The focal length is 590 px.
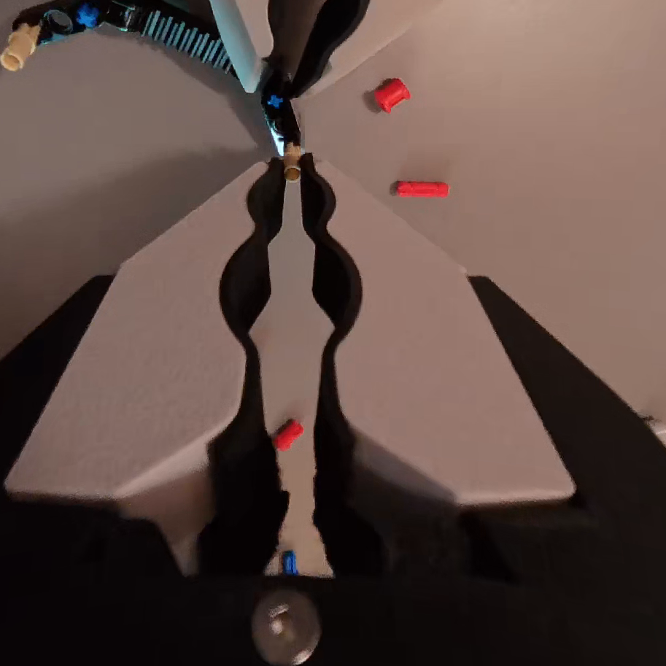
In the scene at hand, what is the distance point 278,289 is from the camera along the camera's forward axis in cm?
18.3

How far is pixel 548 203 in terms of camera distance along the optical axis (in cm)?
18.7

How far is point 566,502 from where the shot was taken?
7.0cm

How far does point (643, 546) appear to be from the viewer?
0.07 m

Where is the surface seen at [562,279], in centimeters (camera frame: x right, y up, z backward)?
(7.6, 2.1, -20.1)

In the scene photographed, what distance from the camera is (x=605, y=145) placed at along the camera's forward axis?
18.1 centimetres

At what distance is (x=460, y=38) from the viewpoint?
6.15 inches

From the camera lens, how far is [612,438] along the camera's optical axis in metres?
0.08

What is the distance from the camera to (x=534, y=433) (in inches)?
2.98

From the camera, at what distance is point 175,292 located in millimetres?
89

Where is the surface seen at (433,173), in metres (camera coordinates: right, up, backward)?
(0.031, 0.050, -0.174)

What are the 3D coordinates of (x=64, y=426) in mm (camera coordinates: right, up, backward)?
(-32, -10, -72)
